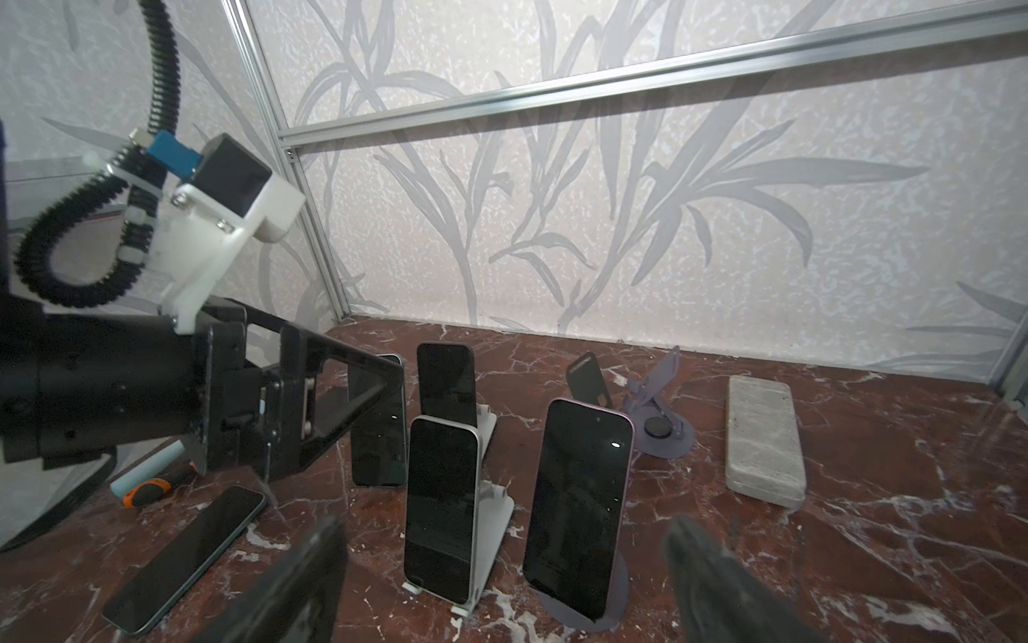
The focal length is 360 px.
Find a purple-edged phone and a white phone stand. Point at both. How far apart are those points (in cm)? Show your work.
Purple-edged phone: at (587, 436), depth ≈ 28.5 cm
White phone stand: at (494, 512), depth ≈ 39.2 cm
Gap across the image ≈ 13.2 cm
Depth gap = 39.2 − 28.5 = 10.7 cm
Total distance = √(gap across the image² + depth gap²) = √(13.2² + 10.7²) = 17.0 cm
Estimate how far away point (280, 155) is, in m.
0.784
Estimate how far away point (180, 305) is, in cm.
17.1
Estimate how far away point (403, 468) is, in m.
0.425
